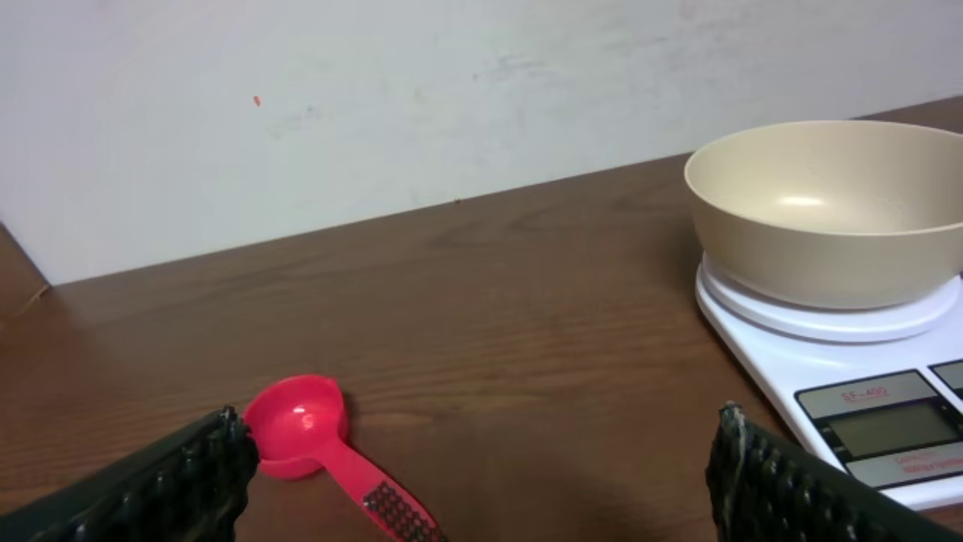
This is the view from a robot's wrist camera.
Does hugging the left side of the frame give less or more clearance from the bowl at (828, 197) than hugging the right side?
more
Suppose the scale at (853, 369) moved straight down the image without any sideways drift. Would it end up in the left half of the frame?
no
